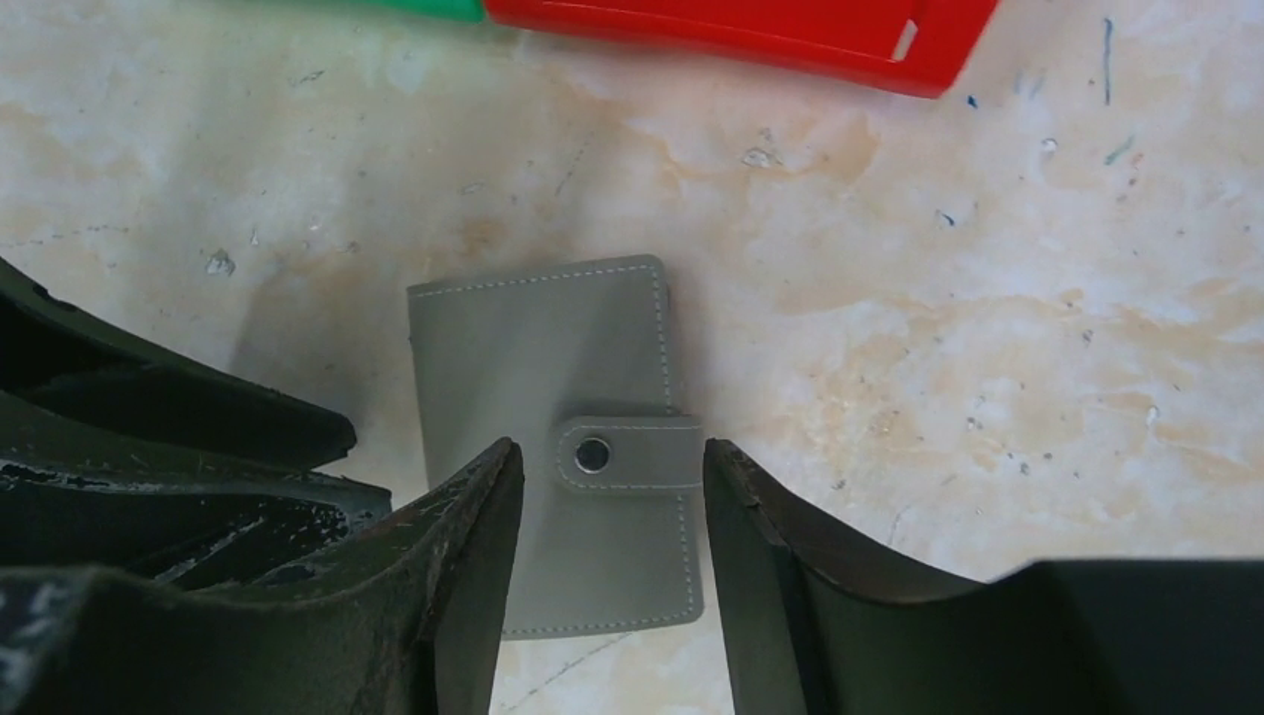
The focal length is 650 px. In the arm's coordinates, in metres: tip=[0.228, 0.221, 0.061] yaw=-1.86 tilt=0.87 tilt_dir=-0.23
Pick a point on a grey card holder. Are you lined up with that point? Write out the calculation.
Grey card holder: at (546, 361)
Where the gripper would land if lowered vertically: (623, 437)
Gap right in the image ≈ -0.022 m
Gap up in the image ≈ 0.021 m
Image right, in the arm's axes = (cos(yaw), sin(yaw)) = (cos(-1.86), sin(-1.86)) = (-0.285, -0.958)
Image up, in the arm's axes = (-sin(yaw), cos(yaw)) = (0.958, -0.285)
Move = gap right * image right + gap up * image up = -0.022 * (-0.285, -0.958) + 0.021 * (0.958, -0.285) = (0.026, 0.015) m
New position = tip + move = (0.228, 0.221) + (0.026, 0.015) = (0.254, 0.236) m
Distance to move = sqrt(0.026^2 + 0.015^2) = 0.030 m
Lined up (within 0.02 m)? 0.030 >= 0.02, so no
